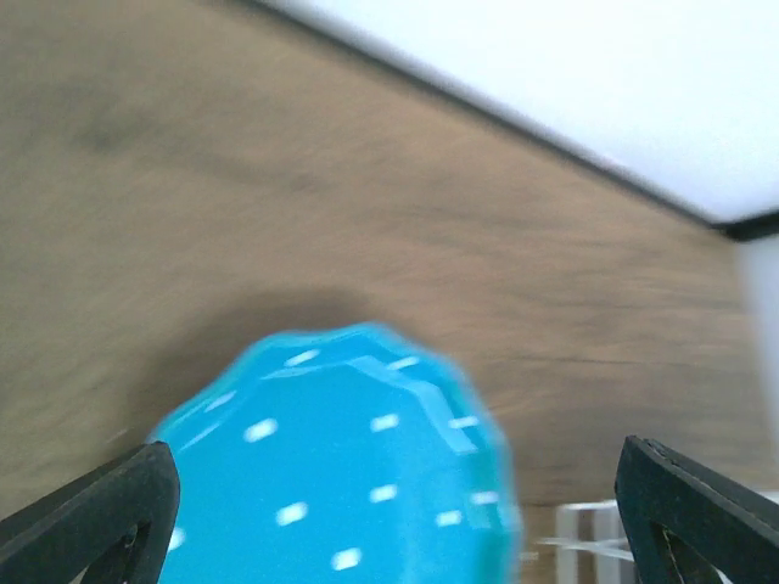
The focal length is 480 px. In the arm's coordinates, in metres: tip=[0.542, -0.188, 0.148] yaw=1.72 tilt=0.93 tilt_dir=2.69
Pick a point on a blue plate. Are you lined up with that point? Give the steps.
Blue plate: pixel (354, 476)
Where the gripper would land, going straight down: (206, 454)
Offset right in the image: about 0.071 m
Offset up in the image: about -0.012 m
Image right, in the arm's axes = (cos(yaw), sin(yaw)) = (cos(1.72), sin(1.72)) = (-0.149, 0.989)
Image up, in the arm's axes = (-sin(yaw), cos(yaw)) = (-0.989, -0.149)
Move = offset right * image right + offset up * image up = 0.071 * (-0.149, 0.989) + (-0.012) * (-0.989, -0.149) = (0.001, 0.072) m
New position = tip + move = (0.542, -0.188) + (0.001, 0.072) = (0.543, -0.116) m
Length of the move = sqrt(0.001^2 + 0.072^2) = 0.072 m
Lined up (within 0.02 m)? 0.072 >= 0.02, so no
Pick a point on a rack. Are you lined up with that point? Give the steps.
Rack: pixel (587, 527)
Where the gripper would land, going straight down: (206, 454)
Offset right in the image: about 0.270 m
Offset up in the image: about -0.058 m
Image right, in the arm's axes = (cos(yaw), sin(yaw)) = (cos(1.72), sin(1.72)) = (-0.149, 0.989)
Image up, in the arm's axes = (-sin(yaw), cos(yaw)) = (-0.989, -0.149)
Move = offset right * image right + offset up * image up = 0.270 * (-0.149, 0.989) + (-0.058) * (-0.989, -0.149) = (0.017, 0.276) m
New position = tip + move = (0.542, -0.188) + (0.017, 0.276) = (0.559, 0.088) m
Length of the move = sqrt(0.017^2 + 0.276^2) = 0.277 m
Lined up (within 0.02 m)? 0.277 >= 0.02, so no
